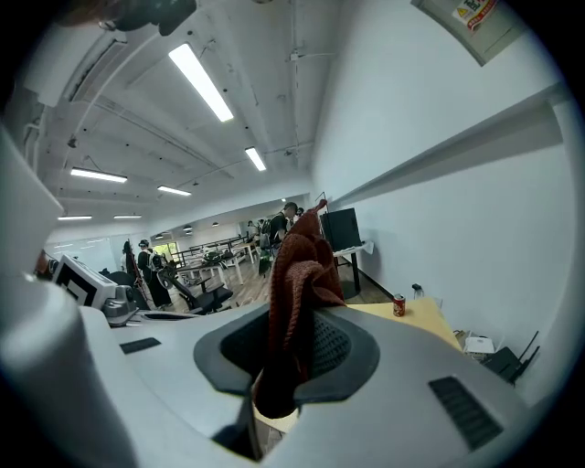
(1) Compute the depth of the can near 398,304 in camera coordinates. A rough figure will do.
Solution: 0.4 m
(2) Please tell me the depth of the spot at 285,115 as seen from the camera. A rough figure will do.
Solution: 2.4 m
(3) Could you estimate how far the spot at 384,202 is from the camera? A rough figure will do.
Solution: 1.4 m
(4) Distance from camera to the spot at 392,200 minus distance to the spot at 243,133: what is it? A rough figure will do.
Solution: -1.6 m
